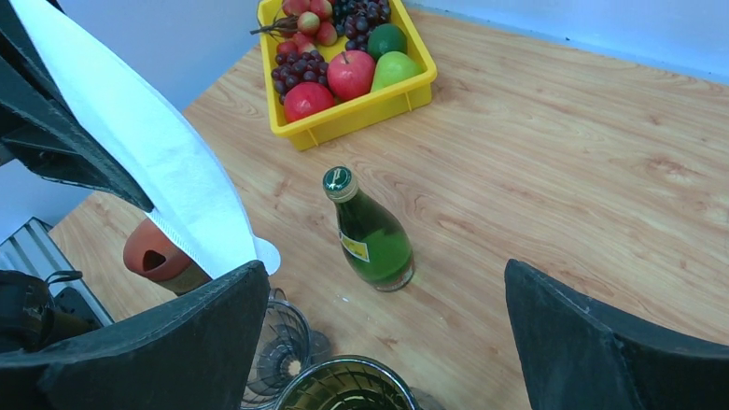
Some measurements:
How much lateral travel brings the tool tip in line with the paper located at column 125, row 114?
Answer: left: 0.09 metres
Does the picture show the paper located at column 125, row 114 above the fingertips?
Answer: yes
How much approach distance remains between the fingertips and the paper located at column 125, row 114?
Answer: roughly 0.04 metres
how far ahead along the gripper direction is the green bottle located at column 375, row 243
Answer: roughly 0.14 metres
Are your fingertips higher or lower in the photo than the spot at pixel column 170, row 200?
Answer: lower
